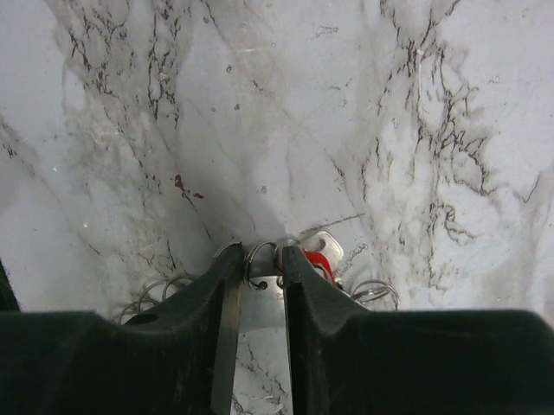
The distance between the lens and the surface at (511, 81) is 16 centimetres.
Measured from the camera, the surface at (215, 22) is 13 centimetres away.
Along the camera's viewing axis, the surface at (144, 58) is 13 centimetres out.
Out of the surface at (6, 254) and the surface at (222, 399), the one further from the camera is the surface at (6, 254).
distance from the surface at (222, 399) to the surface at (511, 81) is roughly 19 centimetres
